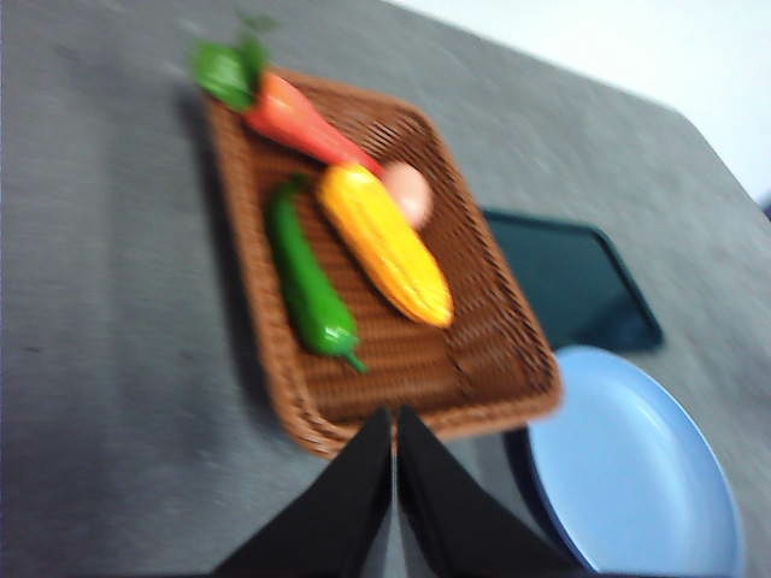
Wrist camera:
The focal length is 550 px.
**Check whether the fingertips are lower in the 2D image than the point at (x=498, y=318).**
yes

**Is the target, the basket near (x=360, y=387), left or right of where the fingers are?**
left

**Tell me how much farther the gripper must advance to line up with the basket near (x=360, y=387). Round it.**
approximately 20 cm

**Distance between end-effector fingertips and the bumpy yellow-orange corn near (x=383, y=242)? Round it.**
approximately 25 cm

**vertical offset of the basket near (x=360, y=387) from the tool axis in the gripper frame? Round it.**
down by 11 cm

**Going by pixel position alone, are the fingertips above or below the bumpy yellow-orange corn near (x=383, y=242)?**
below

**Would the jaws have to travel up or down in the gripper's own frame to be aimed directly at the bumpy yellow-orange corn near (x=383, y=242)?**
down

